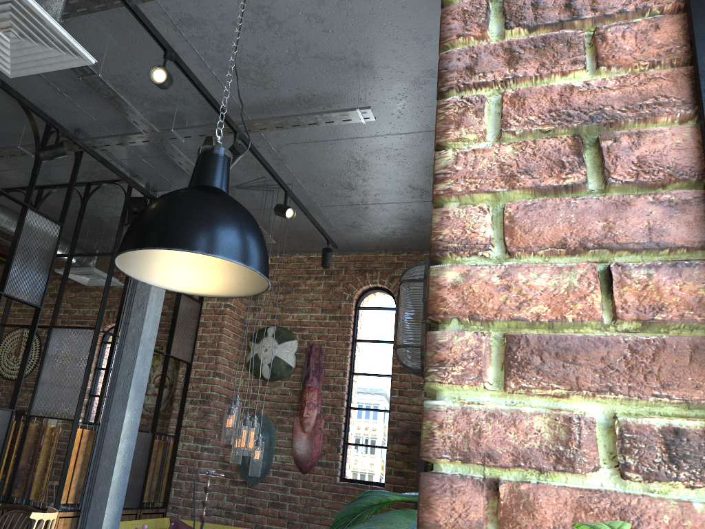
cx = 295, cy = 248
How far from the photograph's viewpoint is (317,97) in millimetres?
3532

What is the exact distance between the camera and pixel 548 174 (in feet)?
1.96

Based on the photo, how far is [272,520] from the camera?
17.4 feet

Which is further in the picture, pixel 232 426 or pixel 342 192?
pixel 342 192

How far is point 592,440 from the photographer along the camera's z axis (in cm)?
50

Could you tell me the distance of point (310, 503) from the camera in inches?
206

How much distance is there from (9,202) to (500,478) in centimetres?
599

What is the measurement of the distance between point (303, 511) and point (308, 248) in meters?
2.39

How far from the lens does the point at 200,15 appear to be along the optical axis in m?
2.99

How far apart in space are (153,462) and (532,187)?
514cm

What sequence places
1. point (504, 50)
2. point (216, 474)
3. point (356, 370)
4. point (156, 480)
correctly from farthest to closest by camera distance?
point (356, 370), point (156, 480), point (216, 474), point (504, 50)

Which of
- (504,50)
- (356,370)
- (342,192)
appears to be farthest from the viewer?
(356,370)

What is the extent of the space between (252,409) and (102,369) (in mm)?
1945

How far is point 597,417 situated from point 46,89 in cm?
392

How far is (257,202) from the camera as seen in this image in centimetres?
508

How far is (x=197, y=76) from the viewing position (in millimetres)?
3478

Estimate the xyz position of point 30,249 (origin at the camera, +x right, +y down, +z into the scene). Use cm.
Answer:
(-172, 0, 396)

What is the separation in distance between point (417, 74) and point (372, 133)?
665mm

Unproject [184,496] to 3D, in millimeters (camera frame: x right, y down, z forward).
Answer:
(-960, 2155, 5287)

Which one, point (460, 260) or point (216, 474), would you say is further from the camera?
point (216, 474)

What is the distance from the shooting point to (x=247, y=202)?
5090 millimetres

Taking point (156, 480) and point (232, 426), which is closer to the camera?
point (232, 426)

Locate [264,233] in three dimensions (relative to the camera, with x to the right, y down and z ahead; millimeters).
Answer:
(-266, -138, 5340)
